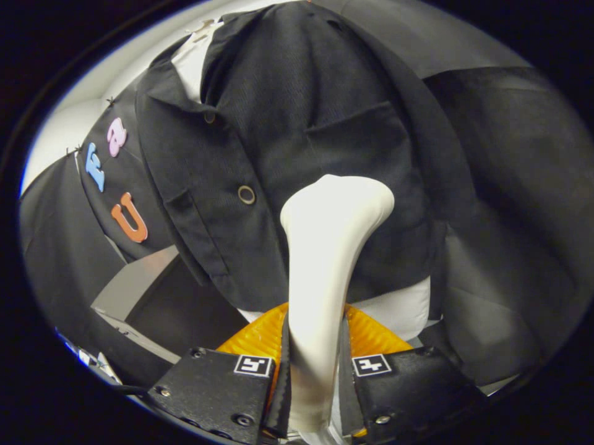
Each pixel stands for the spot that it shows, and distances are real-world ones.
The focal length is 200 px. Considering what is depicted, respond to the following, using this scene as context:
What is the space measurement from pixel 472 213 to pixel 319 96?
0.730 feet

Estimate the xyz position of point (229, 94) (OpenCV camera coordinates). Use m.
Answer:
(-0.081, -0.162, 0.167)

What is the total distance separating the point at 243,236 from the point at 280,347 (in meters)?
0.166

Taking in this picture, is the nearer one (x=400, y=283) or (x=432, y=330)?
(x=400, y=283)

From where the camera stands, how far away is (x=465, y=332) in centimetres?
41.5

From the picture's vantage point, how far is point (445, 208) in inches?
6.91

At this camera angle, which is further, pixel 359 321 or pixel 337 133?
pixel 337 133

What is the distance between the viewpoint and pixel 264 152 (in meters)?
0.182

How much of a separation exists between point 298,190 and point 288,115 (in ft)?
0.272

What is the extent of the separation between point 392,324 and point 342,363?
205 mm

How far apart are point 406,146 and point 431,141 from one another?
3.5 centimetres

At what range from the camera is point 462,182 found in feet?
0.508

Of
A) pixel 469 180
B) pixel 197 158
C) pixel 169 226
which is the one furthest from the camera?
pixel 169 226

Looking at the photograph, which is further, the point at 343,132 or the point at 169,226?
the point at 169,226

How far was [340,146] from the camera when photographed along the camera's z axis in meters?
0.157

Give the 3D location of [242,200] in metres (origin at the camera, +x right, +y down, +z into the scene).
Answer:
(-0.059, -0.027, 0.210)

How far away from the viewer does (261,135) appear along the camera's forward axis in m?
0.176

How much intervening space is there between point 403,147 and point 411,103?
0.056 meters

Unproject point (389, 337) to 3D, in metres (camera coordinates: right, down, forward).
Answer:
(0.048, 0.072, 0.082)

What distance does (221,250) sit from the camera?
257 millimetres

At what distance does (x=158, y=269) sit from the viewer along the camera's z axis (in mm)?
352

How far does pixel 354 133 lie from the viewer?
0.490 feet

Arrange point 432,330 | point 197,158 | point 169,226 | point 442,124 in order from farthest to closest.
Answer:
point 432,330
point 169,226
point 197,158
point 442,124
